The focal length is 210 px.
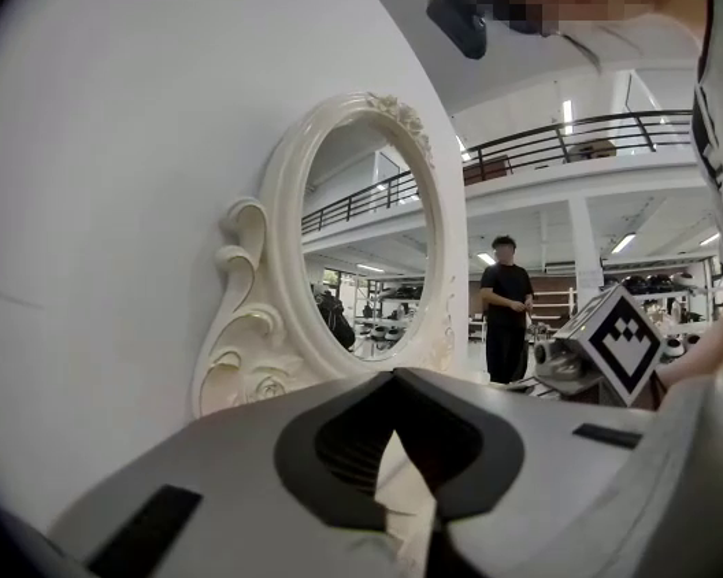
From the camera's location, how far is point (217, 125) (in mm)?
197

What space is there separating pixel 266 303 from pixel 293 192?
0.153 meters

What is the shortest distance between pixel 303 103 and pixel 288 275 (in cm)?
29.1

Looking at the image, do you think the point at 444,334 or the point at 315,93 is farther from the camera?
the point at 444,334

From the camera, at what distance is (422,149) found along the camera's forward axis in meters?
0.492

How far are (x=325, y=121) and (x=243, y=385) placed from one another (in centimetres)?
40.4

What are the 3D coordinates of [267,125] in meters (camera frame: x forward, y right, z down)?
(0.240, -0.143, -0.236)

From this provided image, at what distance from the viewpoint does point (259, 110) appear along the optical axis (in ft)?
0.755

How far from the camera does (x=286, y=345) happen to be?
282 mm

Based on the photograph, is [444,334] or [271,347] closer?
[271,347]

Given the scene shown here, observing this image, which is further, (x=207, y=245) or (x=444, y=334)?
(x=444, y=334)

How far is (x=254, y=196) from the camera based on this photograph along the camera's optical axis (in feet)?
0.792

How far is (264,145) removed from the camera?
243mm

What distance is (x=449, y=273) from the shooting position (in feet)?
1.982

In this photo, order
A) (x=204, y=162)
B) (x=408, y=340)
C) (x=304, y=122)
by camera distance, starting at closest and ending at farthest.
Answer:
(x=204, y=162) < (x=304, y=122) < (x=408, y=340)

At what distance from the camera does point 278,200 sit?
249 mm

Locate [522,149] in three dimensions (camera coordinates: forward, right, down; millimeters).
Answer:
(2221, 2443, -2133)

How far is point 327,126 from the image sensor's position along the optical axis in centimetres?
28.4

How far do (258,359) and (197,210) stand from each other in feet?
0.643

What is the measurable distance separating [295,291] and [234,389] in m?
0.147

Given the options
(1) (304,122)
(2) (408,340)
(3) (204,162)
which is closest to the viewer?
(3) (204,162)

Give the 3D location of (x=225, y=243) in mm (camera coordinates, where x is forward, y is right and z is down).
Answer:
(224, -165, -53)

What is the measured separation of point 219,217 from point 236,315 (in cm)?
12.0
